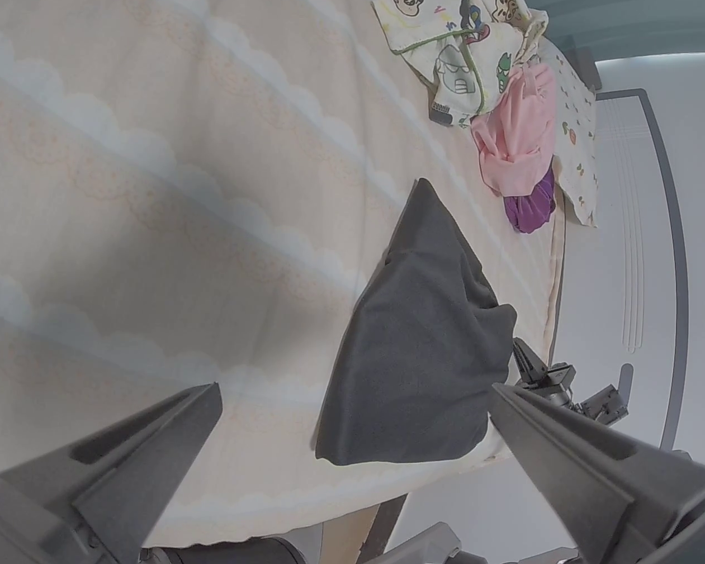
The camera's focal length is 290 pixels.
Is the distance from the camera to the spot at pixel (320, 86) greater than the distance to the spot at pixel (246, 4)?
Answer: Yes.
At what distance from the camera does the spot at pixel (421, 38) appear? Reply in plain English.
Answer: The camera is 19.5 cm from the spot at pixel (421, 38).
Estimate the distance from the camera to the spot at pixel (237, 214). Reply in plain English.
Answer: That's 13.2 cm.
